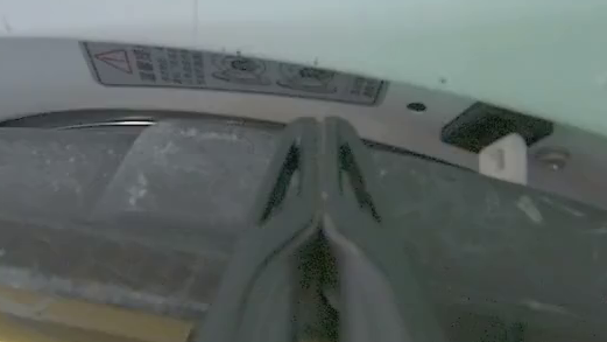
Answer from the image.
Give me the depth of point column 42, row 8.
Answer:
around 9.6 cm
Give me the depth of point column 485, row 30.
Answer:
around 8.4 cm
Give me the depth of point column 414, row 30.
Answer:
around 8.6 cm
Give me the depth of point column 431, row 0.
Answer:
around 7.9 cm
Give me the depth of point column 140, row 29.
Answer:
around 9.8 cm
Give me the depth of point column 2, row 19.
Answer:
around 10.1 cm
